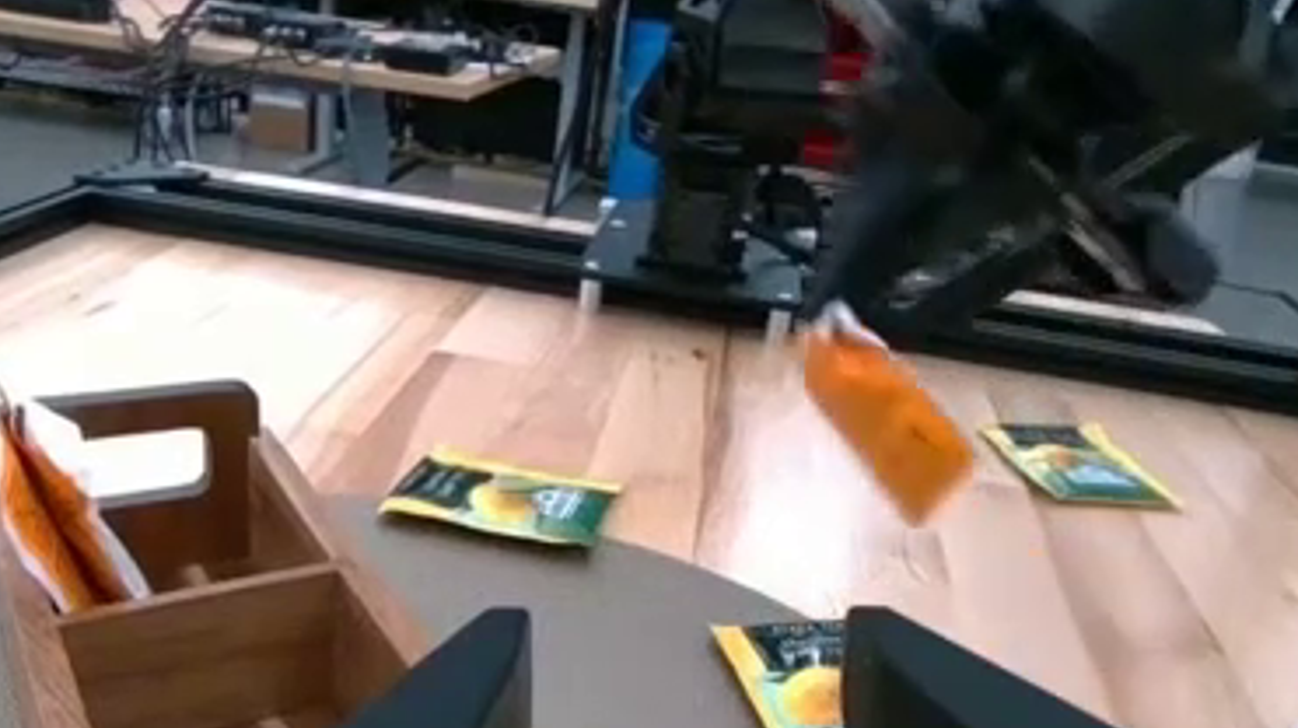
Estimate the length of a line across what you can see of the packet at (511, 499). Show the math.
Real size ≈ 7.4 cm
Opposite edges: (405, 479), (604, 518)
Apparent size = √((604 − 405)² + (518 − 479)²) = 203 px
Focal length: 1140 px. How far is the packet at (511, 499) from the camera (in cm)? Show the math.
Depth = focal length × real size / apparent size = 1140 × 7.4 / 203 = 41.6 cm
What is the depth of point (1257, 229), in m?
3.390
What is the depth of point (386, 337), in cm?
56.4
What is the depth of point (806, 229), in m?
0.667
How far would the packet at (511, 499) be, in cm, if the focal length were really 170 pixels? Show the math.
Depth = focal length × real size / apparent size = 170 × 7.4 / 203 = 6.2 cm
